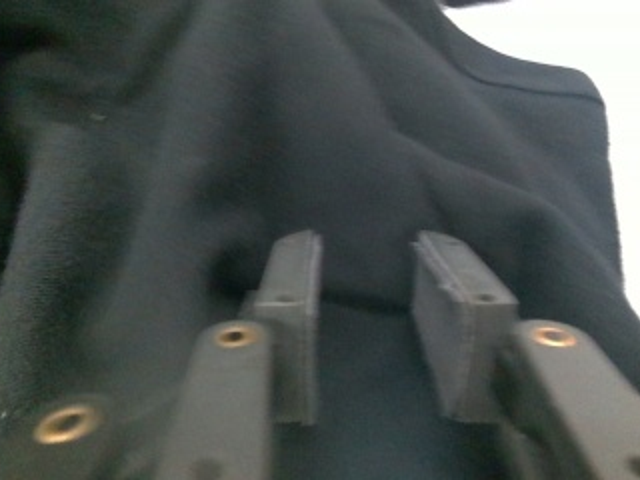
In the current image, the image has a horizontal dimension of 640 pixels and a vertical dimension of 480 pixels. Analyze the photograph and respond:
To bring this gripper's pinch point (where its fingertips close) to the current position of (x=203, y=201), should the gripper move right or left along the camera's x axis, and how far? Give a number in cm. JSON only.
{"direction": "left", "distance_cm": 4.2}

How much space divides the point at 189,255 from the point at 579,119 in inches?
5.18

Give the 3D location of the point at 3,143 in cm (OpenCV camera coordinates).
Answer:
(-11.9, -3.7, 16.5)

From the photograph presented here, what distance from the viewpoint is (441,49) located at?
160 mm

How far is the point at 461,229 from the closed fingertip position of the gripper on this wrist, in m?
0.030

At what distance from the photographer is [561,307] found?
0.102 metres

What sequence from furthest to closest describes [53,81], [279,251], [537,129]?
[53,81] > [537,129] > [279,251]

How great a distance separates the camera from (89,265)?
0.113m

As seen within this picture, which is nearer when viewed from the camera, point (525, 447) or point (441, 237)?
point (525, 447)

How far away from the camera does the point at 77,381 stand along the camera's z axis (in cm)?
9.4

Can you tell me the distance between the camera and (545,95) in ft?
0.487

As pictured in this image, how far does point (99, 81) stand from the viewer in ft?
0.546

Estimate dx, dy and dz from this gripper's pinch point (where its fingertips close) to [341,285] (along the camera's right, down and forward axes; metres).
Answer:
(-0.005, 0.006, 0.006)

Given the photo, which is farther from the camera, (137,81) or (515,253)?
(137,81)

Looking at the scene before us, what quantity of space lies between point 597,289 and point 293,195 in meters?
0.080

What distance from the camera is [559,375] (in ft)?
0.202

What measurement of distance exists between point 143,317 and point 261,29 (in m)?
0.090

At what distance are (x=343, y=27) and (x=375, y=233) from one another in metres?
0.076

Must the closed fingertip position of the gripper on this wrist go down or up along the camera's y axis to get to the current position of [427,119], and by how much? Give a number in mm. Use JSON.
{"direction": "up", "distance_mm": 45}

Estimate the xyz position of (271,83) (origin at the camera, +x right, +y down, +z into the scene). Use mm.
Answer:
(-14, -46, 128)

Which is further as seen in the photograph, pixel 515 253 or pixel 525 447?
pixel 515 253

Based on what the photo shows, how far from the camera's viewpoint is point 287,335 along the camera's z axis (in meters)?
0.075

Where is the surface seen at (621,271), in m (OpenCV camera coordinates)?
(0.083, 0.008, 0.117)

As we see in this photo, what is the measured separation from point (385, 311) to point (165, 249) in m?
0.060

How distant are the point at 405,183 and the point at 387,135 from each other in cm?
1.6

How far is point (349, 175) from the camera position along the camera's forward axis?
0.124 metres

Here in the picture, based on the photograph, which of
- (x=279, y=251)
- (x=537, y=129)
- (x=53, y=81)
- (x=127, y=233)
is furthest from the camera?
(x=53, y=81)
